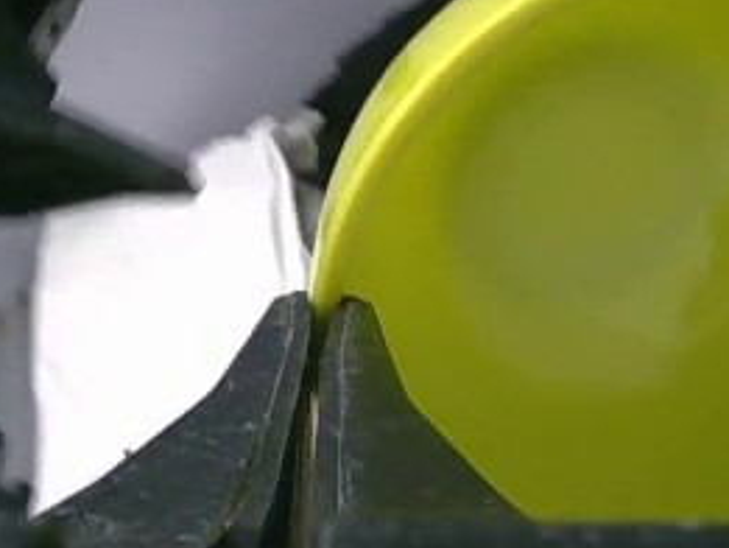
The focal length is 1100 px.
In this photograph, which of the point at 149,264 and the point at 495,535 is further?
the point at 149,264

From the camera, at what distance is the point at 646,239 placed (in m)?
0.195

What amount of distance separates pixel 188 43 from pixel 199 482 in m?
0.734

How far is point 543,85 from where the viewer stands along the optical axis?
0.182 metres

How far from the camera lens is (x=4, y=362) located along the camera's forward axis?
0.845 m

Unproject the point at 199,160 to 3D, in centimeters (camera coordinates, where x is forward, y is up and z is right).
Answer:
(79.3, 8.3, -11.9)

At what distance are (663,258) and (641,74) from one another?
0.114 ft

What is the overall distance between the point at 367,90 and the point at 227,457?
0.644m

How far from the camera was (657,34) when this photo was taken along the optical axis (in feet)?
0.568

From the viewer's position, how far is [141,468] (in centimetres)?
9.1

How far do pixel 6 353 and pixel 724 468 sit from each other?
740mm

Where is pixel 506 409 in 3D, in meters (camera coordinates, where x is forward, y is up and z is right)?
(0.192, -0.023, 0.025)

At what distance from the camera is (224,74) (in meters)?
0.810

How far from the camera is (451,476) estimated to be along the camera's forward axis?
89 millimetres

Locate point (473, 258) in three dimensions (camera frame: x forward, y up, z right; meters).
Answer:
(0.193, 0.003, 0.019)

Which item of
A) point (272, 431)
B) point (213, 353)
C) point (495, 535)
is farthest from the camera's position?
point (213, 353)

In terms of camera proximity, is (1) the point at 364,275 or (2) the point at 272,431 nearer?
(2) the point at 272,431

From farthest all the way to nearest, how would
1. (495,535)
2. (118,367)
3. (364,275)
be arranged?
(118,367), (364,275), (495,535)

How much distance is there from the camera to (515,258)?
195 millimetres

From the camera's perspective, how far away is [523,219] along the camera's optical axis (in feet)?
0.632

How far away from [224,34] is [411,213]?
64.1cm

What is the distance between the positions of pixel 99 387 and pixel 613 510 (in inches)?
22.49

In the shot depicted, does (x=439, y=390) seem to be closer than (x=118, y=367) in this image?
Yes
